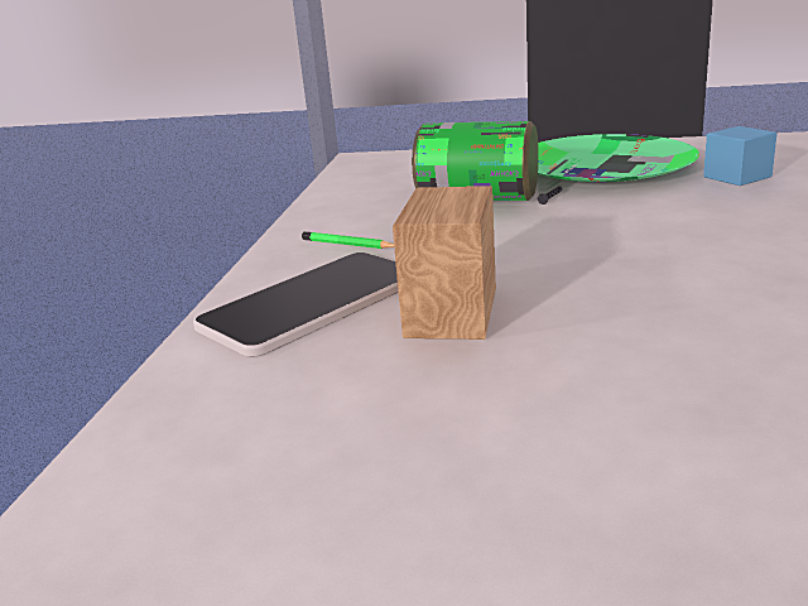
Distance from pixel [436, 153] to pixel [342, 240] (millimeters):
131
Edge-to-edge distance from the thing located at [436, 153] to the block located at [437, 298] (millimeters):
181
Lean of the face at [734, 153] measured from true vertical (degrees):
0
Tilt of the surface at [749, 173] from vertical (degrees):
0
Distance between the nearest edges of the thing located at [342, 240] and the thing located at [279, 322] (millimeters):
26
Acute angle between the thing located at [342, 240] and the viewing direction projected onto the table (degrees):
59
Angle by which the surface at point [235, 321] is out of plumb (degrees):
90
